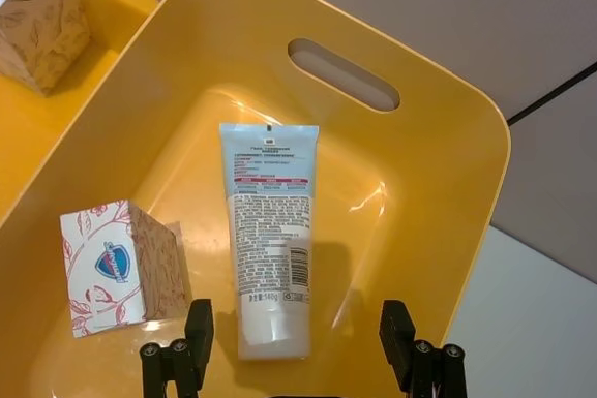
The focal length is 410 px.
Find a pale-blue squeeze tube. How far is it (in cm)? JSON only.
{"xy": [269, 233], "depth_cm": 25.8}
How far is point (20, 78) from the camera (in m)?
0.287
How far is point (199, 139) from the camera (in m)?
0.316
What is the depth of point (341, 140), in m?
0.321
